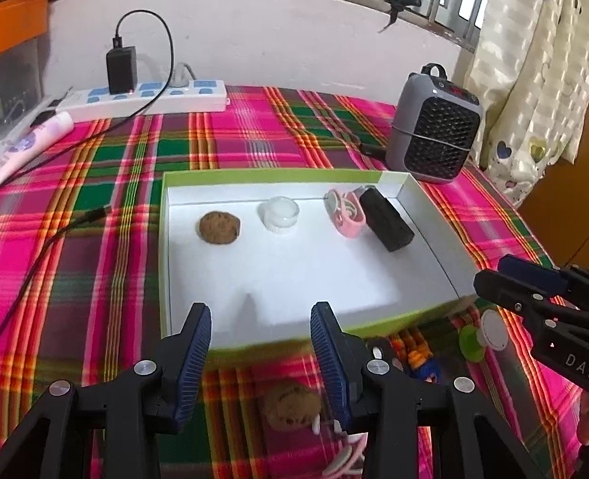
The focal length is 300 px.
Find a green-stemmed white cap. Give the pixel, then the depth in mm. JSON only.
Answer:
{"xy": [486, 334], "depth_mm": 178}

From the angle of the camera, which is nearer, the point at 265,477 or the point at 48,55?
the point at 265,477

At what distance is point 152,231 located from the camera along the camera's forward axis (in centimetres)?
21.4

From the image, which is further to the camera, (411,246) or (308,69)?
(308,69)

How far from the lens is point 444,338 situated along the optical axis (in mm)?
204

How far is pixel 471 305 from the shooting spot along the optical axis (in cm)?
23.1

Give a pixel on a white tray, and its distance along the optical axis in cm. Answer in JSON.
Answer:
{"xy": [433, 216], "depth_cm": 26.3}

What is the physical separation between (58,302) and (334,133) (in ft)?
1.254

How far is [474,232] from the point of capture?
1.036 ft

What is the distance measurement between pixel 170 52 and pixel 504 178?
890 millimetres

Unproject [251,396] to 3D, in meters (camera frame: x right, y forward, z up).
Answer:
(-0.023, 0.152, -0.090)

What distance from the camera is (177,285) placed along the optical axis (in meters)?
0.187

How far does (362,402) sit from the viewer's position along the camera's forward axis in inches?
2.80

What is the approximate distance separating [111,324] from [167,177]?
4.70 inches

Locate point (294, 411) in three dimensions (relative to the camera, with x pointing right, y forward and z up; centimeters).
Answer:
(0.2, 13.1, -8.6)

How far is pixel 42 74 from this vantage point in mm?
342

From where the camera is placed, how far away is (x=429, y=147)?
31.2cm

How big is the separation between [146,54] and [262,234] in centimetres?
44.2

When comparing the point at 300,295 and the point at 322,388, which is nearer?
the point at 322,388
